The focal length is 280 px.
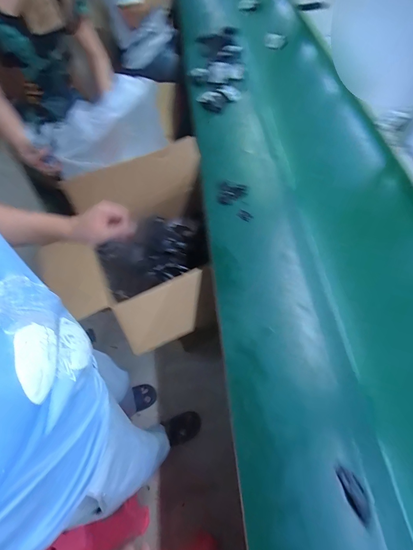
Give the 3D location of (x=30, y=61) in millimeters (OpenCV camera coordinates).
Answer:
(-568, -692, 911)

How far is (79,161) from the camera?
2.901 feet

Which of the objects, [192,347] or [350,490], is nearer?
[350,490]

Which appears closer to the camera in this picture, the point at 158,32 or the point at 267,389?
the point at 267,389

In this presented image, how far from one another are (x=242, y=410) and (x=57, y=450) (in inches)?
16.27

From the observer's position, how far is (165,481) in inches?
43.96

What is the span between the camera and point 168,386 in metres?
1.27

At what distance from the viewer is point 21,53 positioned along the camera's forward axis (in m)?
0.90

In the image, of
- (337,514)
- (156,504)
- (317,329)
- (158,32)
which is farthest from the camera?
(158,32)

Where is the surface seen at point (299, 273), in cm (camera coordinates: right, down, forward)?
(26.0, -0.4, 79.4)

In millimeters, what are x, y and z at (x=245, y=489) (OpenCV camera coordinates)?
(79, 437, 581)

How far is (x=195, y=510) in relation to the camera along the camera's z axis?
1.03m

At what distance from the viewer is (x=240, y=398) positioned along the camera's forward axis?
2.156 ft

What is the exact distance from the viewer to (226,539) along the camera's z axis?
0.96m

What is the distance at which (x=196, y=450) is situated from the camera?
3.766ft

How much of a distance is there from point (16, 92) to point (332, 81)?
134.1 cm

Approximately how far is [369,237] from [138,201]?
35.71 inches

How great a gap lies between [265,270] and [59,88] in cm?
97.6

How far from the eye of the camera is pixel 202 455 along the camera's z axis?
113.5 centimetres

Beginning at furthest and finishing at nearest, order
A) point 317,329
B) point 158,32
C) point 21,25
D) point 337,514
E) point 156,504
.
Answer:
point 158,32, point 156,504, point 21,25, point 317,329, point 337,514

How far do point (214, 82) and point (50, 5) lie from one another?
68.0 centimetres

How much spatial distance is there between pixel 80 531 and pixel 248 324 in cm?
68.7
